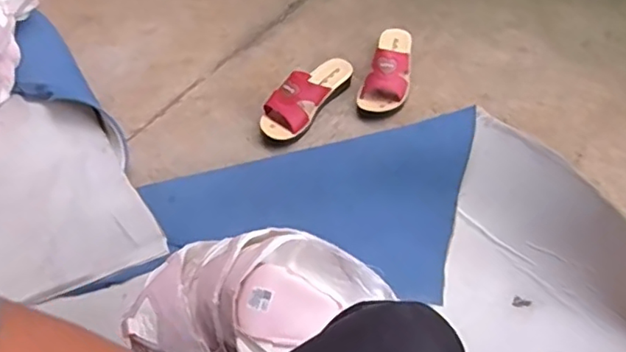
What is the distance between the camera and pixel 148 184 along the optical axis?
3.226 feet

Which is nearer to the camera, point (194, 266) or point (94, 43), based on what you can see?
point (194, 266)

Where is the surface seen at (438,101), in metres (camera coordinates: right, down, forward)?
(0.239, -0.141, 1.113)

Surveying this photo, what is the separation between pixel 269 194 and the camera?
960mm

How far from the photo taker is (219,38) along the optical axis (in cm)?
121.2

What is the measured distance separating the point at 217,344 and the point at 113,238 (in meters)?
0.429

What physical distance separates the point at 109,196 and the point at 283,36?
1.649 feet

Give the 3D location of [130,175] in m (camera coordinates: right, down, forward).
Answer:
(-0.316, -0.001, 1.014)

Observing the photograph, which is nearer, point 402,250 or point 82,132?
point 402,250

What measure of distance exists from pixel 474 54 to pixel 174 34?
62.9cm

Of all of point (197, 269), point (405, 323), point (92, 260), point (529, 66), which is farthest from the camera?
point (529, 66)

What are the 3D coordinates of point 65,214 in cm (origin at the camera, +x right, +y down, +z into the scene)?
(-40.8, 6.4, 96.5)

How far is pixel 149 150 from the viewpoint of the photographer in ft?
3.455

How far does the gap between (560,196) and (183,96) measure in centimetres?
70.1

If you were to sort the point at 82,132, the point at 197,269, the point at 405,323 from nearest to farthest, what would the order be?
the point at 405,323 → the point at 197,269 → the point at 82,132

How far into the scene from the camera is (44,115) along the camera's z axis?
1056mm

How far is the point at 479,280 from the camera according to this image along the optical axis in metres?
0.886

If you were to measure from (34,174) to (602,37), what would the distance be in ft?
3.696

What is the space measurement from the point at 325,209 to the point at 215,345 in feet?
1.342

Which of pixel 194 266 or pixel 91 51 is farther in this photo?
pixel 91 51

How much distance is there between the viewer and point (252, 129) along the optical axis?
1.067 m

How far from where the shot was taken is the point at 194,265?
24.64 inches

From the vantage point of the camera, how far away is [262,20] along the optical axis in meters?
1.252
